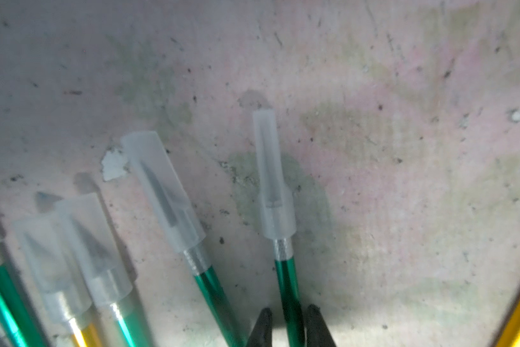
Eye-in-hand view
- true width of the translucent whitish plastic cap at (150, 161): 1.4 centimeters
